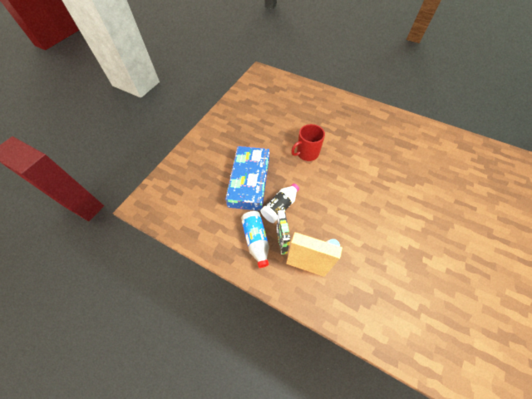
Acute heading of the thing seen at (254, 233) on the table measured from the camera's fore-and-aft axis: 15 deg
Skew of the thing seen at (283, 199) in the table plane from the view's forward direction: 41 deg
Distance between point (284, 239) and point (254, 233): 0.108 metres
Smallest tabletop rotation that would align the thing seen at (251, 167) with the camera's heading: 7 deg
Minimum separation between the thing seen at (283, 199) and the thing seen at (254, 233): 0.010 metres
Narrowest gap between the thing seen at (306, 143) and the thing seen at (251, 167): 0.078 metres
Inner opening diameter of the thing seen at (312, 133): 0.080 metres
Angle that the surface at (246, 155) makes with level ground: 0 deg
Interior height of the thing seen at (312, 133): 0.095 metres
